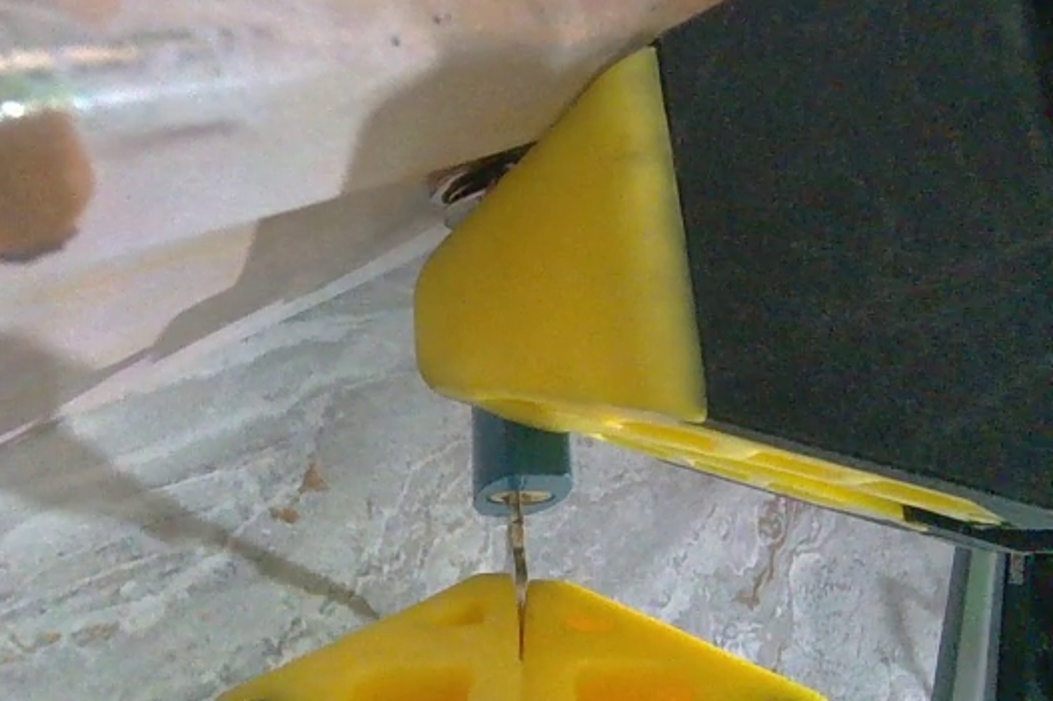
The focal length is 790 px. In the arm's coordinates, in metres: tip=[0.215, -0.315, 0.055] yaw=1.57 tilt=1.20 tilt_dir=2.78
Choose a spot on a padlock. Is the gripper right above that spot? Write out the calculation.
Padlock: pixel (522, 460)
Where the gripper would land: (520, 625)
Offset right in the image ~ -0.007 m
Offset up in the image ~ 0.017 m
Image right, in the arm's axes = (cos(yaw), sin(yaw)) = (cos(1.57), sin(1.57)) = (0.001, 1.000)
Image up, in the arm's axes = (-sin(yaw), cos(yaw)) = (-1.000, 0.001)
Move = offset right * image right + offset up * image up = -0.007 * (0.001, 1.000) + 0.017 * (-1.000, 0.001) = (-0.017, -0.007) m
Target = tip + move = (0.215, -0.315) + (-0.017, -0.007) = (0.198, -0.322) m
Distance to move = sqrt((-0.017)**2 + (-0.007)**2) = 0.018 m
Lined up (within 0.02 m)? 0.018 < 0.02, so yes
